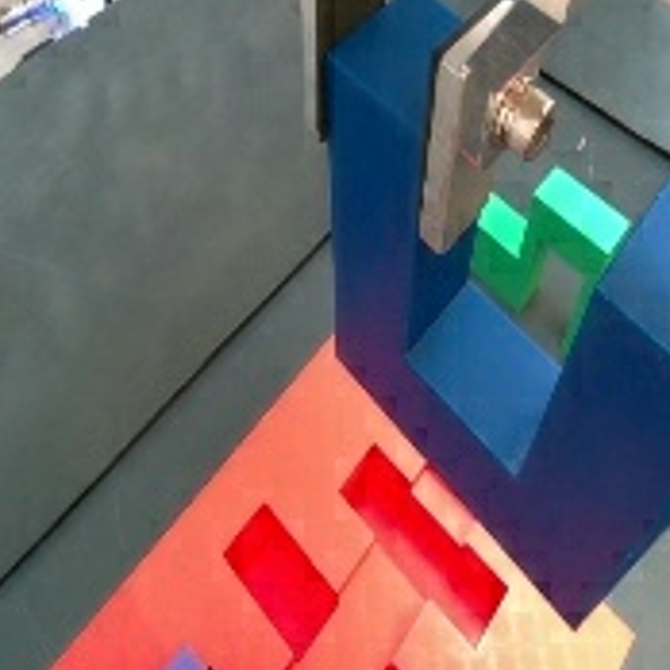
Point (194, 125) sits 0.47 m from the camera.
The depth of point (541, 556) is 0.19 m.
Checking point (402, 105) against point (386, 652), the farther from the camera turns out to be point (386, 652).
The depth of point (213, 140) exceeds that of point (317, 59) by 0.33 m.
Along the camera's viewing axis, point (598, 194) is 0.55 m out.
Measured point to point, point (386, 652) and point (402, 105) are 0.27 m apart.
